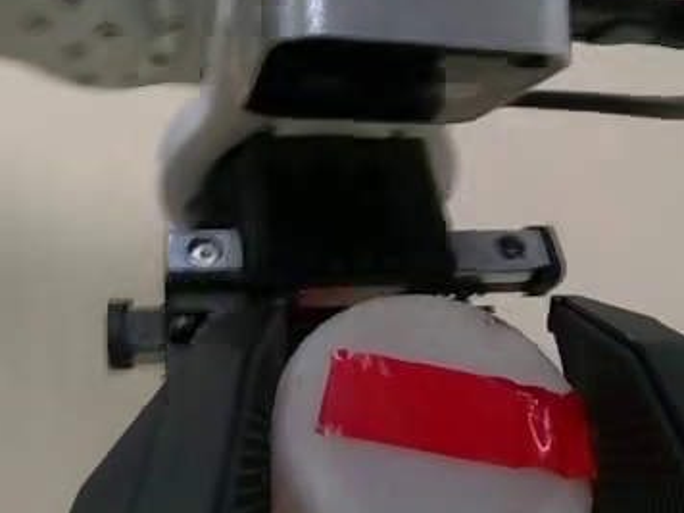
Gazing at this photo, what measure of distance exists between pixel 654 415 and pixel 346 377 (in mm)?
33

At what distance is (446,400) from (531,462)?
11 mm

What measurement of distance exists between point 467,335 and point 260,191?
6.2 cm

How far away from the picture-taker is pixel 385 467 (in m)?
0.082

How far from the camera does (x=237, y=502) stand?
67mm

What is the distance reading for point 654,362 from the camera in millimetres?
79

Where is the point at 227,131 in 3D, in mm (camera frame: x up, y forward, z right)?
(24, 147, -22)

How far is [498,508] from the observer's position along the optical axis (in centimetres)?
8.2

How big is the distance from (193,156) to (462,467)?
3.83 inches

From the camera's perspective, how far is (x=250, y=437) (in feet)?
0.249

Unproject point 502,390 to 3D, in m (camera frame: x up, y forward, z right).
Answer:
(-0.015, 0.087, 0.018)

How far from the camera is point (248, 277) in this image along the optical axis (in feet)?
0.445

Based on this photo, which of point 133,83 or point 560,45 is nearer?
point 560,45

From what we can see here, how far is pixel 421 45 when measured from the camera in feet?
0.315

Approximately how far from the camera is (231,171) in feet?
0.497

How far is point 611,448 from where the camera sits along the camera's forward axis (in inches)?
3.29

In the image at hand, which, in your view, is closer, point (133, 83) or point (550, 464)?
point (550, 464)

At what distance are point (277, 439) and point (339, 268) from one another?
0.183 feet

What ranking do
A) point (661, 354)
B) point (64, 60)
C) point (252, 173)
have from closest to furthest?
point (661, 354) → point (252, 173) → point (64, 60)

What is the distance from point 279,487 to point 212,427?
1.5 centimetres

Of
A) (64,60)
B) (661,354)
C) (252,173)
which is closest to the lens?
(661,354)

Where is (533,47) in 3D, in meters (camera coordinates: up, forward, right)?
(0.027, 0.097, 0.025)

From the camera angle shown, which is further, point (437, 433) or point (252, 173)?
point (252, 173)
